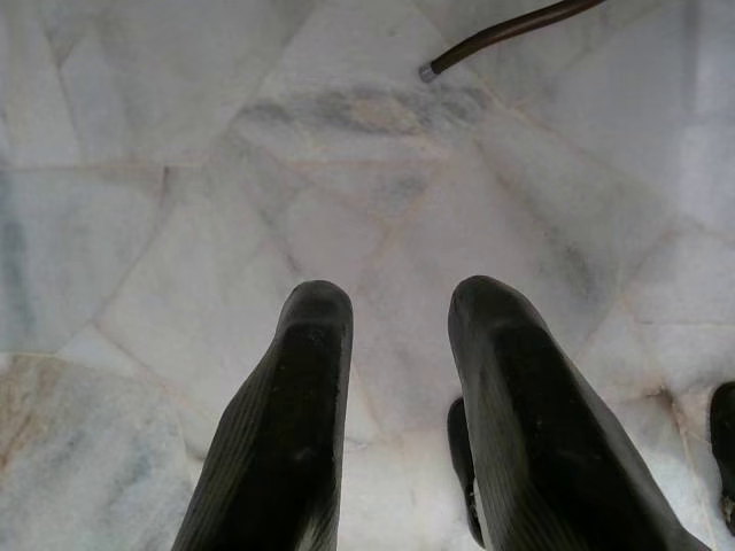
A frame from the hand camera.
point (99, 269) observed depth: 0.767 m
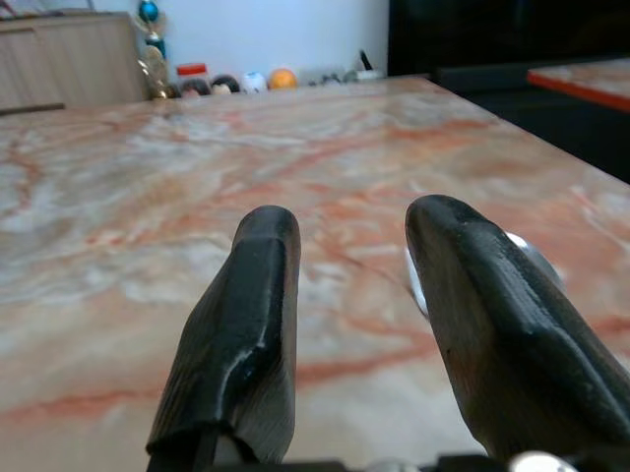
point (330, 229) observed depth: 0.314 m
